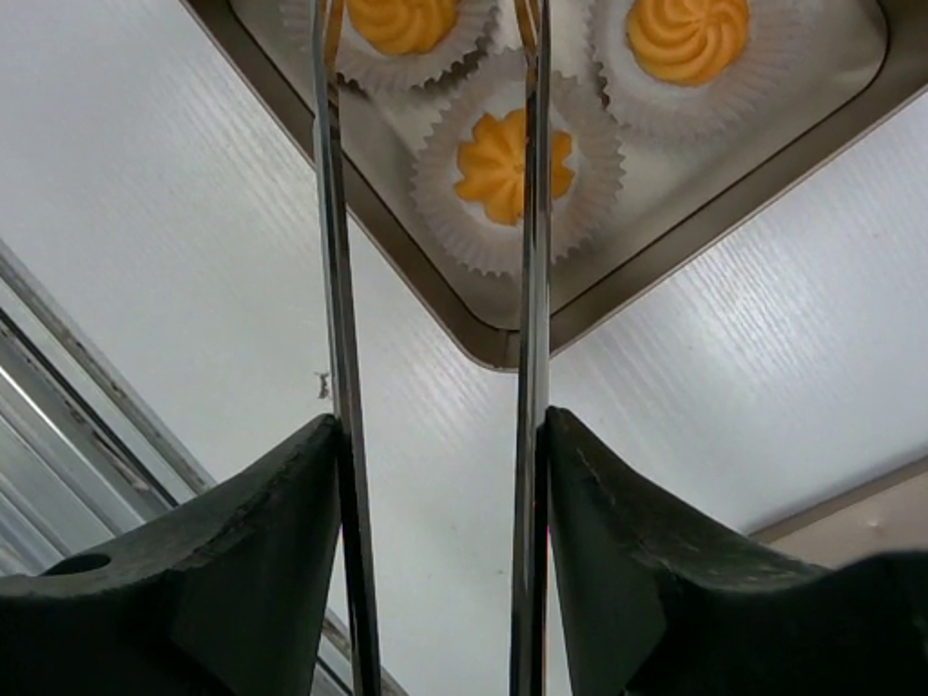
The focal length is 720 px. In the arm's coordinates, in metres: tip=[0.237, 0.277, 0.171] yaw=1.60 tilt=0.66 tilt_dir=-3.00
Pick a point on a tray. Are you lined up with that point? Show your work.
Tray: pixel (903, 9)
Where the gripper would land, going straight down: (486, 304)
Error right in the picture ≈ 0.140 m
Error up in the picture ≈ 0.103 m
Picture right, in the arm's axes = (cos(yaw), sin(yaw)) = (cos(1.60), sin(1.60)) = (-0.029, 1.000)
Picture up, in the arm's axes = (-sin(yaw), cos(yaw)) = (-1.000, -0.029)
Move = error right × picture right + error up × picture up = 0.140 × (-0.029, 1.000) + 0.103 × (-1.000, -0.029) = (-0.107, 0.137) m
Target = tip + move = (0.237, 0.277) + (-0.107, 0.137) = (0.130, 0.414) m
Length of the move = √((-0.107)² + 0.137²) = 0.174 m
Lined up (within 0.02 m)? 0.174 ≥ 0.02, so no
